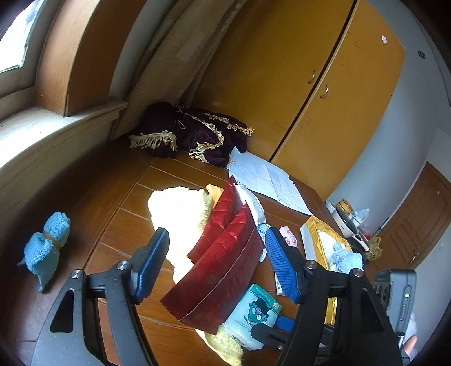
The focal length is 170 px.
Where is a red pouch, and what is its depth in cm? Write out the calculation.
Location: (223, 214)
Opposite edges: (208, 217), (226, 226)
Apparent size = sqrt((226 - 208)^2 + (226 - 217)^2) = 20 px
Actual size ≈ 2.3 cm
Depth = focal length * actual size / apparent size = 170 * 2.3 / 20 = 19.5 cm
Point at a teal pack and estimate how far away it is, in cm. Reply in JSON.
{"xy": [257, 308], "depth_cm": 16.0}
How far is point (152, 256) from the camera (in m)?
0.082
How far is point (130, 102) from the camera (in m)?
0.292
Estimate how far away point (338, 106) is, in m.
0.544
